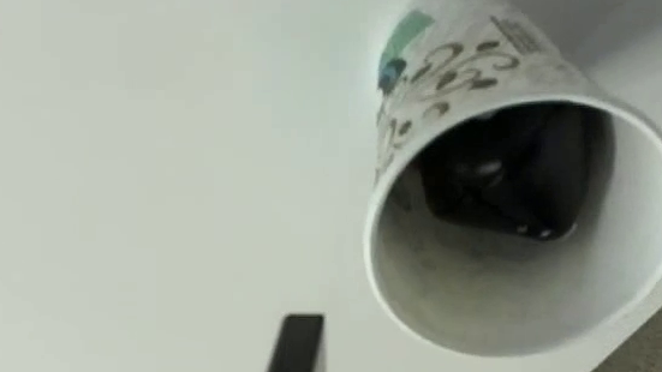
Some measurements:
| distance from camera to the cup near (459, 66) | 24.3cm |
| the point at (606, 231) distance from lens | 27.4cm |
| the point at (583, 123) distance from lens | 30.0cm |
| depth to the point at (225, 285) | 38.8cm |
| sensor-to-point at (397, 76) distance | 28.2cm |
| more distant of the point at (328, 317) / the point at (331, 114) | The point at (328, 317) |
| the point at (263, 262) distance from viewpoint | 38.1cm |
